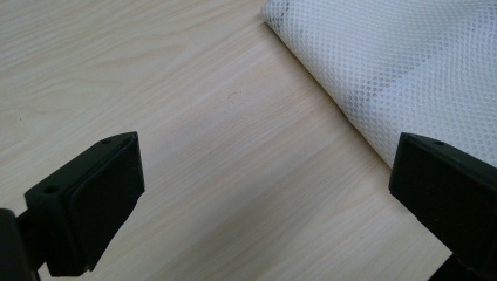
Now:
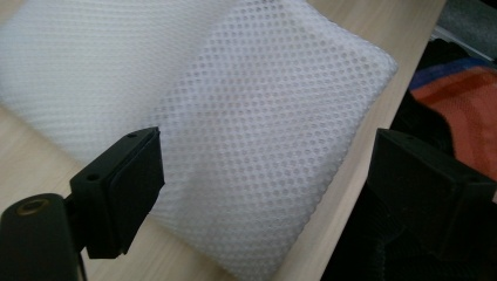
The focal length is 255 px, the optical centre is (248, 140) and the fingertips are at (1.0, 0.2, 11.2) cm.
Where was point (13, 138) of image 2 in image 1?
[268, 53]
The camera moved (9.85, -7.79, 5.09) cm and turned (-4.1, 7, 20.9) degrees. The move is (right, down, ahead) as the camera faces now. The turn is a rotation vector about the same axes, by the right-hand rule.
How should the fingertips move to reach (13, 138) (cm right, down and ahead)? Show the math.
In image 1: (268, 53)
Lens distortion: small
Corrected for the turn = (268, 53) rotated by (4.1, -7, -20.9) degrees = (201, 36)
Disparity in x = 201 − 13 = 188 px
Pixels from centre = 201 − 248 = -47 px
Depth = (focal length × move right − pixels from centre × move ahead) ÷ disparity = (255 × 9.85 − (-47) × 5.09) ÷ 188 = (2511.75 − (-239.23)) ÷ 188 = 2750.98 ÷ 188 = 14.6 cm
Right of the camera = (x − centre x) × depth ÷ focal length = (13 − 248) × 14.6 ÷ 255 = -13.5 cm
Down from the camera = (y − centre y) × depth ÷ focal length = (138 − 140) × 14.6 ÷ 255 = -0.1 cm
From the fingertips = (right, down, depth) − fingertips = (-13.5, -0.1, 14.6) − (1.0, 0.2, 11.2) = (-14.5, -0.3, 3.4) cm
Between the fingers? no
